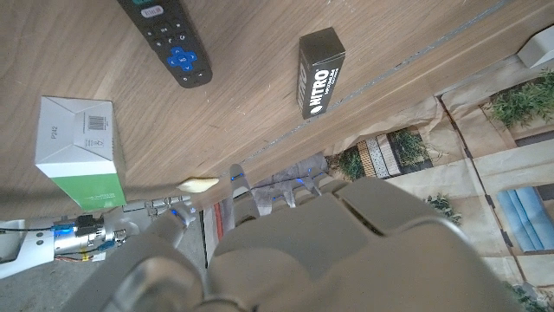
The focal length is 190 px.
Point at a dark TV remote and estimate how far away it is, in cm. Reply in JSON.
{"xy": [158, 16], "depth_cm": 15.5}
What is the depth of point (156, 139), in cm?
34.7
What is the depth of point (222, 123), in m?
0.36
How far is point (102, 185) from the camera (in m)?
0.27
